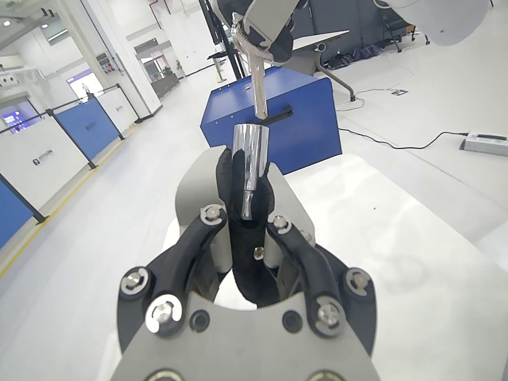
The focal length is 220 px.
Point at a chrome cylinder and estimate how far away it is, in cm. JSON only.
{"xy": [250, 137], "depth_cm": 11.8}
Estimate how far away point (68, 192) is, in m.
3.210
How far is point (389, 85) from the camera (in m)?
2.469
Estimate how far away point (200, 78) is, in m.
7.239
